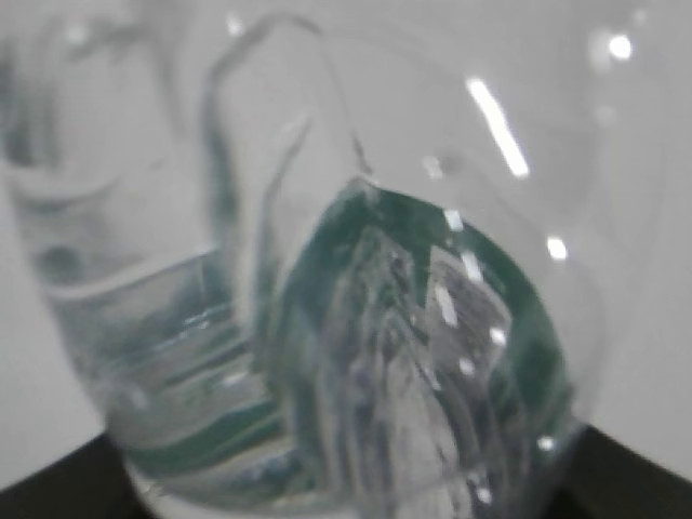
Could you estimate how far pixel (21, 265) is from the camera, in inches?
9 in
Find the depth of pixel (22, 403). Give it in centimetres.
21 cm
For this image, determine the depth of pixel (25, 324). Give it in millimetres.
223 mm
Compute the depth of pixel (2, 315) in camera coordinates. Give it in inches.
8 in
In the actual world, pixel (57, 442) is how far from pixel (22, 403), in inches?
1 in
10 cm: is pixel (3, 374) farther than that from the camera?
Yes
